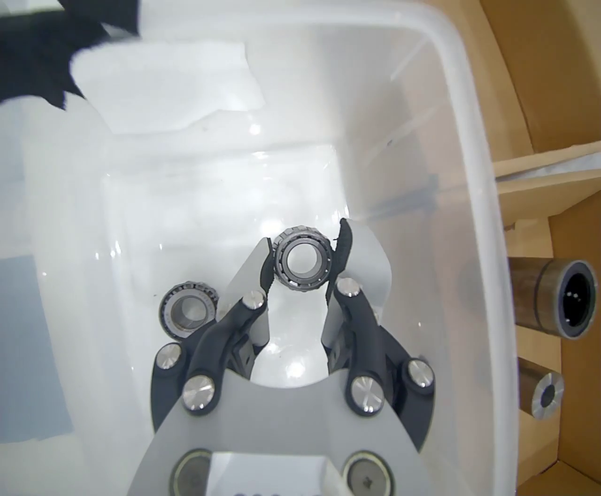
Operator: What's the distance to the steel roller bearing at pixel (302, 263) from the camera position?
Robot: 12.1 centimeters
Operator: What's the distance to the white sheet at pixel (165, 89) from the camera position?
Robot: 9.2 centimeters
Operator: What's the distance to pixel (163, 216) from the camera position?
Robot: 15.3 centimeters
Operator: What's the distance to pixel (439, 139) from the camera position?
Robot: 9.0 centimeters
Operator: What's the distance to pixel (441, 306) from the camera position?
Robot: 10.4 centimeters
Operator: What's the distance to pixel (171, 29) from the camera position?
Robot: 6.8 centimeters
